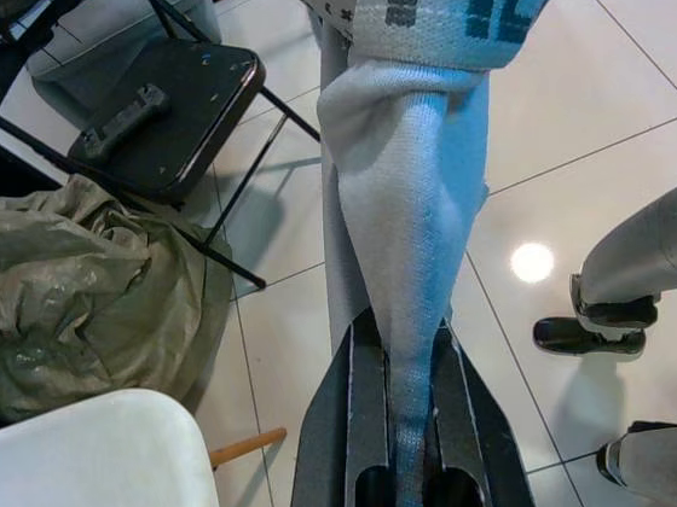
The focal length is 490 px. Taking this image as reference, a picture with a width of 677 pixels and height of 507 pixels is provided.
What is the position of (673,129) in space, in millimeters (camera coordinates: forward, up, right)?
(1060, 275, 744)

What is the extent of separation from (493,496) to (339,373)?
29mm

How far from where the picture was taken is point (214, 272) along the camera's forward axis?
116.4 centimetres

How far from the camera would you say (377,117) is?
0.079 m

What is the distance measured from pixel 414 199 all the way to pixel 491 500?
43 mm

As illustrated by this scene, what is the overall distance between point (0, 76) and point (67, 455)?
0.692m

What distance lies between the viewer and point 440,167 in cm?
7.4

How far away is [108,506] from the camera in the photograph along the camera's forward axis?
66.7cm

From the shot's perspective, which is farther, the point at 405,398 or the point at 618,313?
the point at 618,313

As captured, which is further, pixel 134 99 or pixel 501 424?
pixel 134 99

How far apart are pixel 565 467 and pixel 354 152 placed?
944mm

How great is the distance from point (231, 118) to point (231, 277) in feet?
1.318

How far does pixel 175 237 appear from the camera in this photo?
1037mm

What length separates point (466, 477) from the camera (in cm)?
6.5

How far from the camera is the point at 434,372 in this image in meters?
0.079

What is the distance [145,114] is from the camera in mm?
996

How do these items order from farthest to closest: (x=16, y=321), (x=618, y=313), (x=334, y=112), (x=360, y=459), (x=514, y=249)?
(x=514, y=249)
(x=16, y=321)
(x=618, y=313)
(x=334, y=112)
(x=360, y=459)

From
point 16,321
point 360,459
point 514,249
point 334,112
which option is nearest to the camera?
point 360,459

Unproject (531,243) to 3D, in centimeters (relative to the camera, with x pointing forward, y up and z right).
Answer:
(105.8, 2.3, 42.1)

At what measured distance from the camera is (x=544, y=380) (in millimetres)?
920

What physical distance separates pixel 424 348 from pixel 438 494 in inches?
0.84

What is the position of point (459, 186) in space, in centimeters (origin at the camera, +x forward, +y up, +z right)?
(7.7, 1.1, 1.9)

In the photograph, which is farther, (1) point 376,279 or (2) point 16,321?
(2) point 16,321
